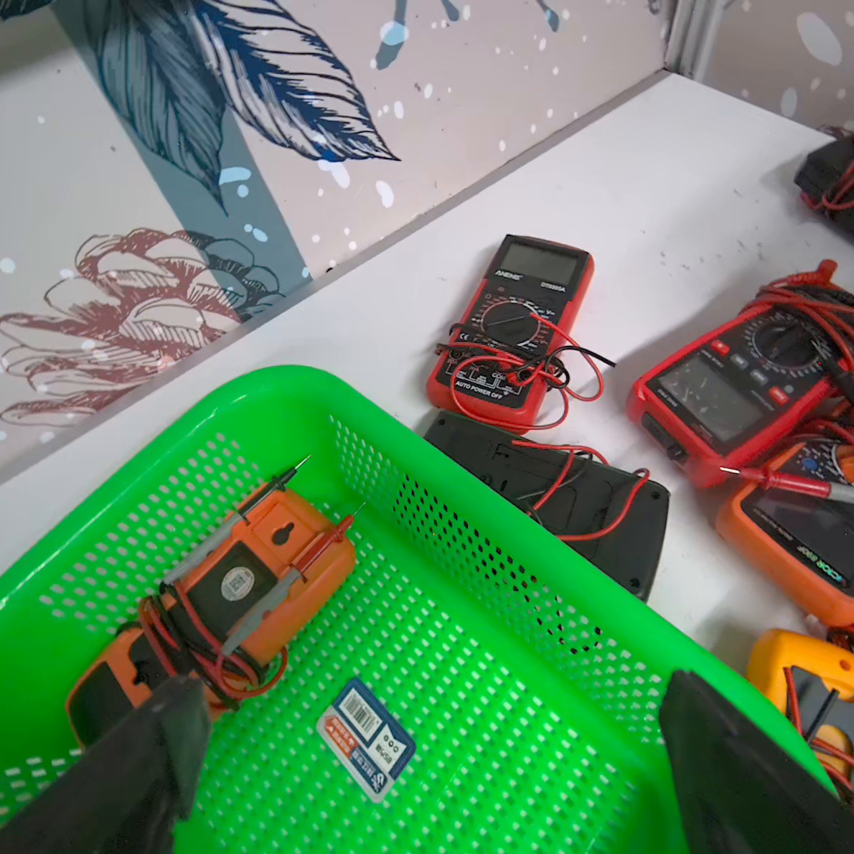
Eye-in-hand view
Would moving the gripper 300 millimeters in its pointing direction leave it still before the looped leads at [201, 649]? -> no
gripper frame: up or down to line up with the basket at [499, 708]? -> Move down.
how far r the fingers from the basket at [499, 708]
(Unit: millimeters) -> It's 219 millimeters.
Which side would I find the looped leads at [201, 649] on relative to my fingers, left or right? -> Easy: left.
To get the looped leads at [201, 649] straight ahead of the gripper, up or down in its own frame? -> It's down in the gripper's frame.
